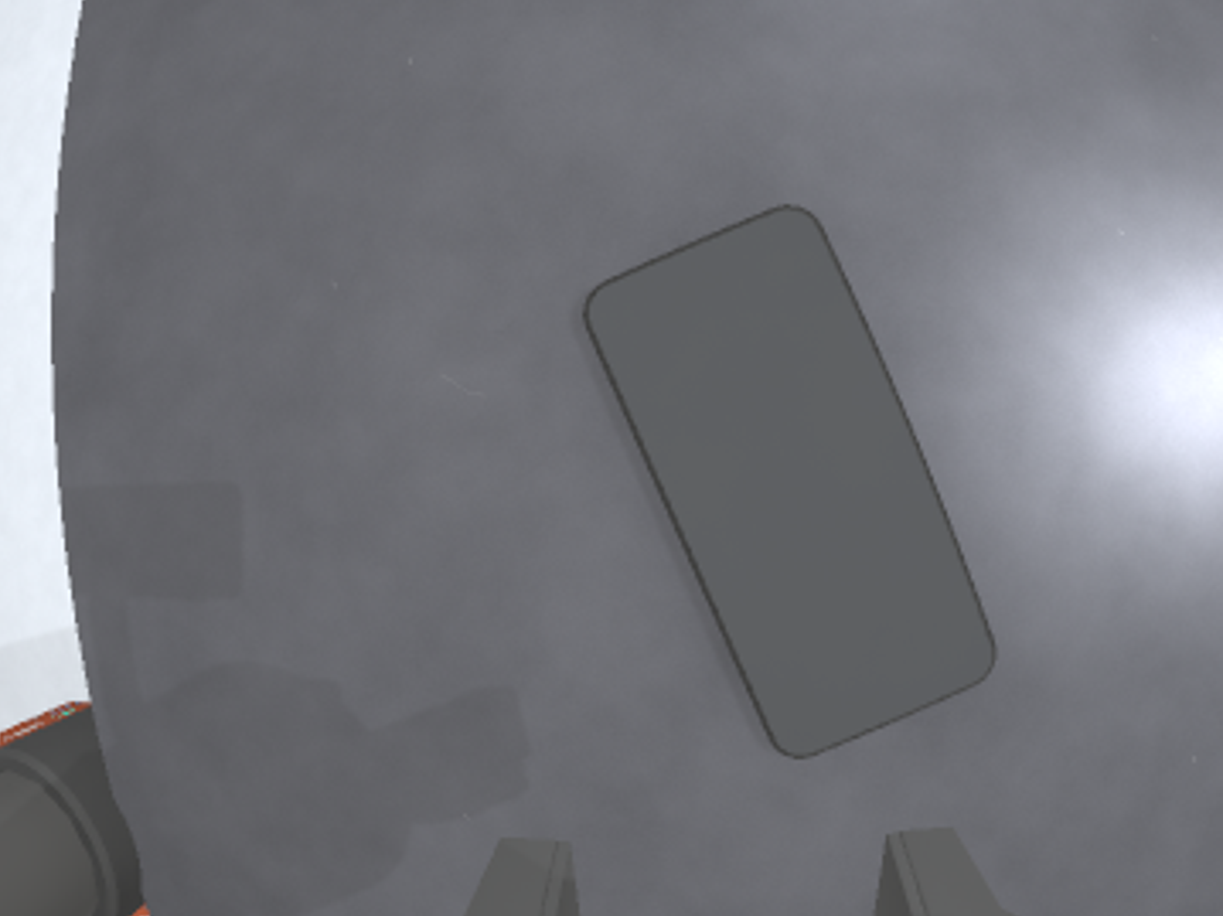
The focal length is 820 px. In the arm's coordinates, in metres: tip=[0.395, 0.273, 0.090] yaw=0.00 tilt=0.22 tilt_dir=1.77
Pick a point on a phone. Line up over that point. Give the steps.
Phone: at (792, 478)
Where the gripper would land: (730, 662)
Error right in the picture ≈ 0.018 m
Error up in the picture ≈ 0.054 m
Picture right, in the arm's axes = (cos(yaw), sin(yaw)) = (cos(0.00), sin(0.00)) = (1.000, 0.000)
Picture up, in the arm's axes = (-sin(yaw), cos(yaw)) = (0.000, 1.000)
Move = error right × picture right + error up × picture up = 0.018 × (1.000, 0.000) + 0.054 × (0.000, 1.000) = (0.018, 0.054) m
Goal = tip + move = (0.395, 0.273) + (0.018, 0.054) = (0.413, 0.327) m
Distance to move = √(0.018² + 0.054²) = 0.057 m
Lined up to begin with (within 0.02 m)? 0.057 ≥ 0.02, so no
